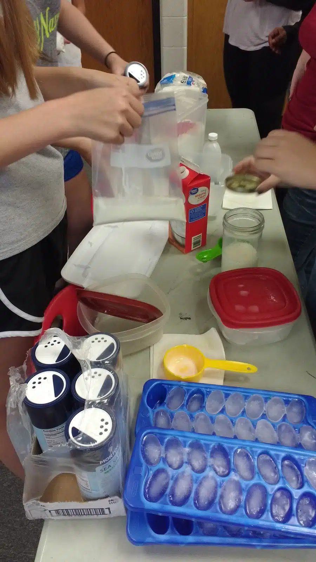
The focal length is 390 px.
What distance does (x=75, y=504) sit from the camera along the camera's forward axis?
1.35ft

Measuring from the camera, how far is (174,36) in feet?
7.09

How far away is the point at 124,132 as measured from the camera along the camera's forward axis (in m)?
0.59

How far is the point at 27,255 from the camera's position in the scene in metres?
0.66

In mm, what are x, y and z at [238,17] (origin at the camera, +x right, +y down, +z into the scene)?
(323, -1050, 1543)

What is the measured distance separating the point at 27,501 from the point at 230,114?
1330 millimetres

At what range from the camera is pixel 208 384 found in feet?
1.75

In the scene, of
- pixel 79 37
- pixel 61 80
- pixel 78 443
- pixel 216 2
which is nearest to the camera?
pixel 78 443

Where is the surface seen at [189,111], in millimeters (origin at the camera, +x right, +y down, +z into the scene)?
(80, -431, 988)

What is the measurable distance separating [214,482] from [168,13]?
235 centimetres

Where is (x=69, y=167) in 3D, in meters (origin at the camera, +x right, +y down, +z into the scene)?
(-0.23, -0.30, 1.01)

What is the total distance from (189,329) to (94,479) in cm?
32

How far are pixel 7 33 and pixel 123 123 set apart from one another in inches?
7.8

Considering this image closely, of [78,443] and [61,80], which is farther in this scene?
[61,80]

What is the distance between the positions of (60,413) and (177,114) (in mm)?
782

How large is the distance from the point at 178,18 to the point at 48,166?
1.90 meters

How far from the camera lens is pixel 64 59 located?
1.39 meters

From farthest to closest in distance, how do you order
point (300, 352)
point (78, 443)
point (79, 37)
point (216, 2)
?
point (216, 2)
point (79, 37)
point (300, 352)
point (78, 443)

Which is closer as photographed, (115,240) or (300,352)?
(300,352)

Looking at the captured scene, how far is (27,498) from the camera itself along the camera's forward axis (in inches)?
16.7

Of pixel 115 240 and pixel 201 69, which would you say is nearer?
pixel 115 240

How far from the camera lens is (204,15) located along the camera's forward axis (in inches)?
90.3

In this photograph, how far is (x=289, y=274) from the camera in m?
0.75
